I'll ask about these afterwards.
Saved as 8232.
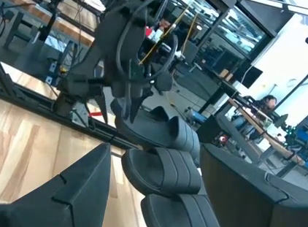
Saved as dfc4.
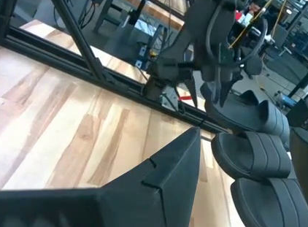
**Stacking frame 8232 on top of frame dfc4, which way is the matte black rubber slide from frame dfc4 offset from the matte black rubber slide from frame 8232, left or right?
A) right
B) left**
A

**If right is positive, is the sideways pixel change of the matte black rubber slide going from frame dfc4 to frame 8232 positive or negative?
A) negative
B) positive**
A

